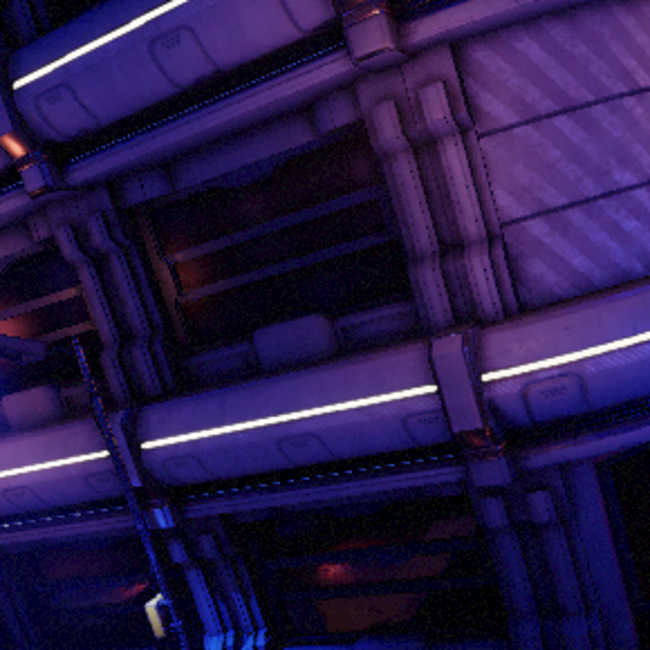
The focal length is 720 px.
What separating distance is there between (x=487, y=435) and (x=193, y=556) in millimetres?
5509

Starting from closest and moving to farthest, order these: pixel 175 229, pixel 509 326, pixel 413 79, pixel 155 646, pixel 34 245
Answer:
pixel 509 326
pixel 413 79
pixel 175 229
pixel 34 245
pixel 155 646

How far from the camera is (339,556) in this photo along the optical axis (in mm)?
10164

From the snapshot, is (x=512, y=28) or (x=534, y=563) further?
(x=534, y=563)

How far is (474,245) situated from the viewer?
7951 millimetres

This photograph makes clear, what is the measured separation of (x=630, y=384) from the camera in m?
7.05

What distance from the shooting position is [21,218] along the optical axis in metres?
11.2

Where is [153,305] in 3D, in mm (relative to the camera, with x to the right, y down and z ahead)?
(-2317, -231, 10422)

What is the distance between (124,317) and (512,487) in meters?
5.96

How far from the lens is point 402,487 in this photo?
334 inches

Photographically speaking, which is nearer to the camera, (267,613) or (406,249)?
(406,249)

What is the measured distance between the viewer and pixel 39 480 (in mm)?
10766

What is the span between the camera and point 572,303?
24.4 feet

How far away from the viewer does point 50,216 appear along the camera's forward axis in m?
10.7

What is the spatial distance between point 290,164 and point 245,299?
6.37 feet

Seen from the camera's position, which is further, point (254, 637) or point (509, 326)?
point (254, 637)

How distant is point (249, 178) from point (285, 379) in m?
2.70

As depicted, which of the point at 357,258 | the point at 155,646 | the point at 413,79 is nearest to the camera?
the point at 413,79

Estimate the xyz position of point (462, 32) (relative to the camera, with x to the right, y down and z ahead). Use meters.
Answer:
(1.47, -3.01, 7.50)

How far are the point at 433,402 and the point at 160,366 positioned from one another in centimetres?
439

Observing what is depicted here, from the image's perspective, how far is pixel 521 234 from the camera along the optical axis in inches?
313

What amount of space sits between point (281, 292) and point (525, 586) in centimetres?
495

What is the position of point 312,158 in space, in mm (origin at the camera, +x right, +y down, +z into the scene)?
(-97, -2062, 9210)
